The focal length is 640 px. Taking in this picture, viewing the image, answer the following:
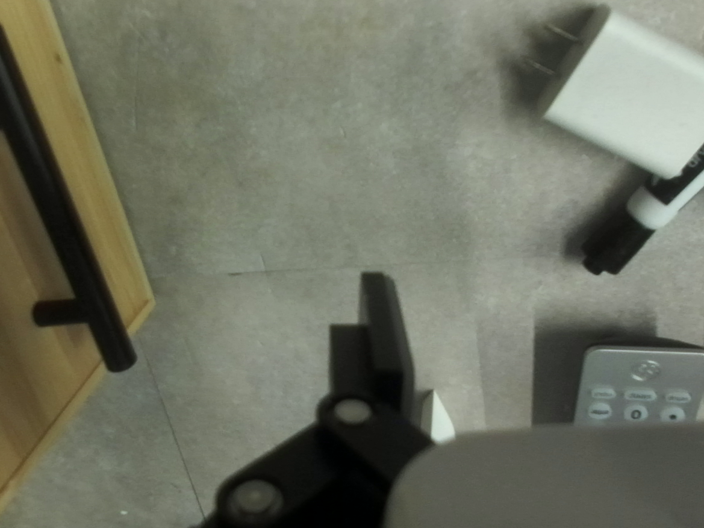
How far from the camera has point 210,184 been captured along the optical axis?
29.9 cm

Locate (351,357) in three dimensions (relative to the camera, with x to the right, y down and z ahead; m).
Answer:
(0.000, 0.019, 0.132)

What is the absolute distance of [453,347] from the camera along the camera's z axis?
0.32 m

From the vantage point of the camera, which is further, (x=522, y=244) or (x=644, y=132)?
(x=522, y=244)

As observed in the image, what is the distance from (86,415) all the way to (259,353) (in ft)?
0.43

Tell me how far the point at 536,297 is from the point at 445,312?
42mm

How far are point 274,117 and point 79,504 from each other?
32.0cm

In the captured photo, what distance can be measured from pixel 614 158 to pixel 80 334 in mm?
228

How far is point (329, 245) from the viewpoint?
12.02 inches

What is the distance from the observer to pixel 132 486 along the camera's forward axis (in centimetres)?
41.6

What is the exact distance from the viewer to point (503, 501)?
0.08 metres

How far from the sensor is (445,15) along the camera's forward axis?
0.25 metres

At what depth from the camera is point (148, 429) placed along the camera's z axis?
386mm

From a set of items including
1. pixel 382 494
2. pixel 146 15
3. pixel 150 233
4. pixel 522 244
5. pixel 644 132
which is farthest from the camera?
pixel 150 233

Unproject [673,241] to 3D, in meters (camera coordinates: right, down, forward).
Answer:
(0.132, -0.009, 0.281)

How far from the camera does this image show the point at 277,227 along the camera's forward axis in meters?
0.30

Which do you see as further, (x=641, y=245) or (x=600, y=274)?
(x=600, y=274)
